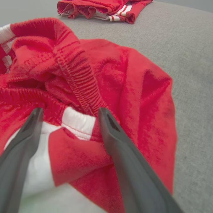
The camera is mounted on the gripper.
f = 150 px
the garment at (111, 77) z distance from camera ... 11.6 cm
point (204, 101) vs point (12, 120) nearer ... Point (12, 120)
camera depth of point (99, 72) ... 11.6 cm
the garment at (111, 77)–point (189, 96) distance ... 11.0 cm
